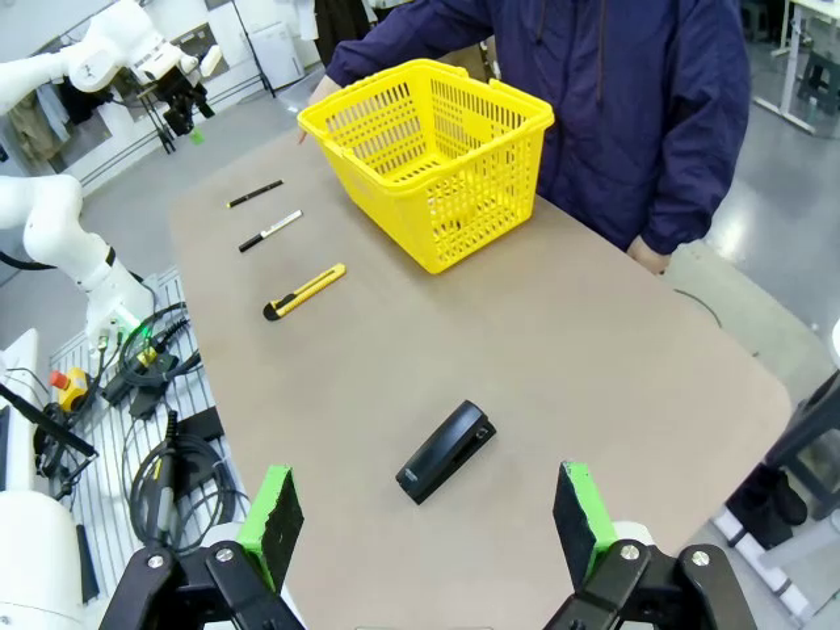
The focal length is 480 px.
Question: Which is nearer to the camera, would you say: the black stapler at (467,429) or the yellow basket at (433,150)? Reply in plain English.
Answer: Depth-wise, of the black stapler at (467,429) and the yellow basket at (433,150), the nearer is the black stapler.

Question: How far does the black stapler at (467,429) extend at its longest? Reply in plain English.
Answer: Along its longest axis, the black stapler at (467,429) measures 4.4 inches.

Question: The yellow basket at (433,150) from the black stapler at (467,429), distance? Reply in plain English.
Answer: The straight-line distance between the yellow basket at (433,150) and the black stapler at (467,429) is 23.0 inches.

